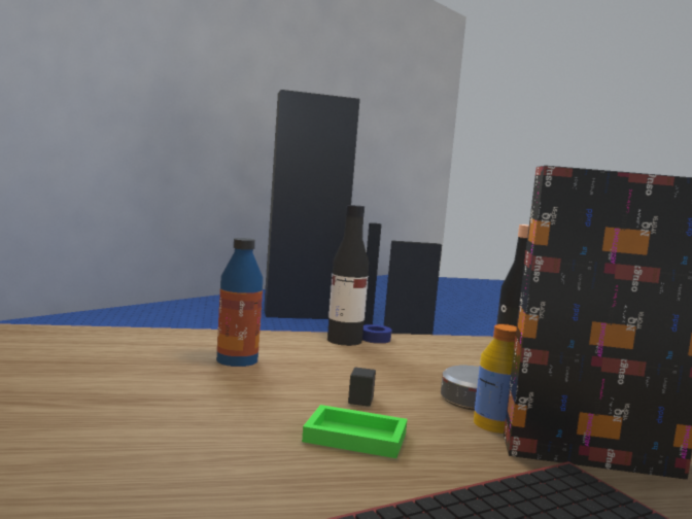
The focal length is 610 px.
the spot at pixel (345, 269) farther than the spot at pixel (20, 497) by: 49 cm
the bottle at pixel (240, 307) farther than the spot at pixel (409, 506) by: 36 cm
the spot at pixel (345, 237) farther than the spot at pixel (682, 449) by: 39 cm
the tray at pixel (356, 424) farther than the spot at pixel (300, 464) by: 9 cm
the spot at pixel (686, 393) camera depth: 61 cm
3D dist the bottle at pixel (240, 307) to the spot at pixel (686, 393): 55 cm
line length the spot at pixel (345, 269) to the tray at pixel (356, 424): 35 cm
